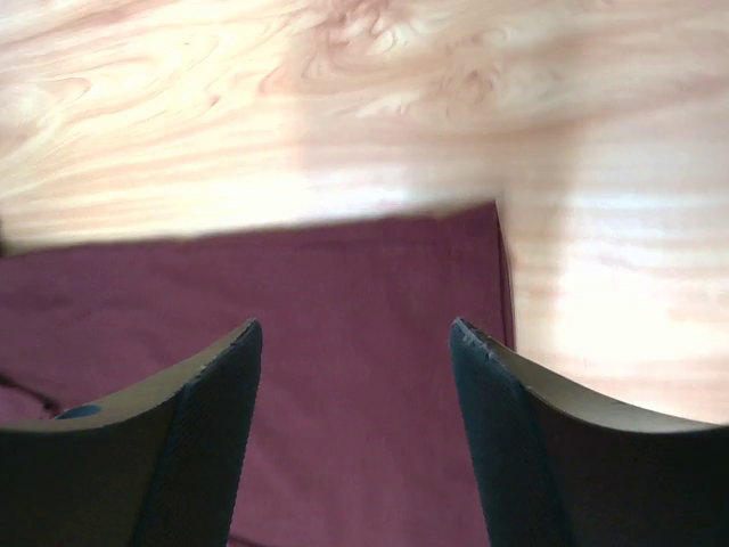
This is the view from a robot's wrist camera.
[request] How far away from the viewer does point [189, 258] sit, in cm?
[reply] 26.5 cm.
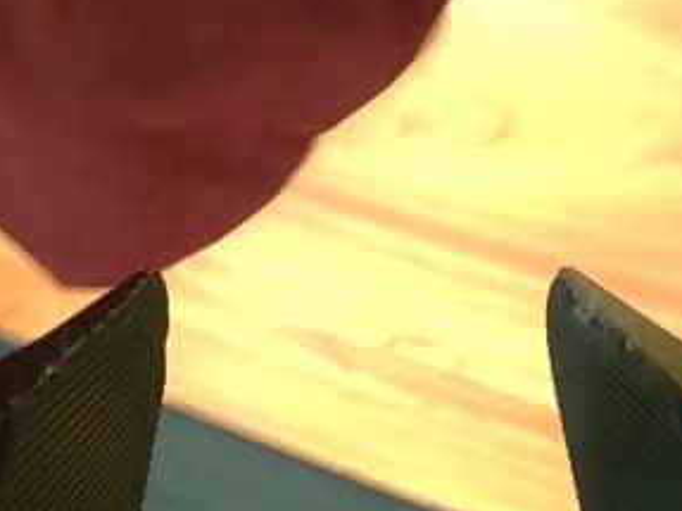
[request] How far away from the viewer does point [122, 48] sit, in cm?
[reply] 26.9 cm.
